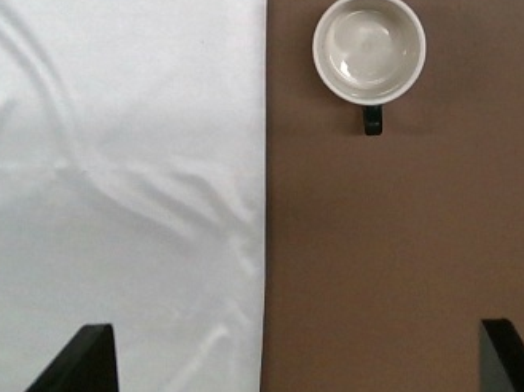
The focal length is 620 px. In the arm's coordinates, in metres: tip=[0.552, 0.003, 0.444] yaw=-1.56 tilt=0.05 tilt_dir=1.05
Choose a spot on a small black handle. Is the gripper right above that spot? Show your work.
Small black handle: pixel (373, 112)
Spot straight below the gripper: (345, 125)
Error right in the picture ≈ 0.027 m
Error up in the picture ≈ 0.018 m
Picture right, in the arm's axes = (cos(yaw), sin(yaw)) = (cos(-1.56), sin(-1.56)) = (0.011, -1.000)
Picture up, in the arm's axes = (-sin(yaw), cos(yaw)) = (1.000, 0.011)
Move = error right × picture right + error up × picture up = 0.027 × (0.011, -1.000) + 0.018 × (1.000, 0.011) = (0.018, -0.027) m
Goal = tip + move = (0.552, 0.003) + (0.018, -0.027) = (0.570, -0.024) m
Length of the move = √(0.018² + (-0.027)²) = 0.032 m
Lined up (within 0.02 m)? 0.032 ≥ 0.02, so no
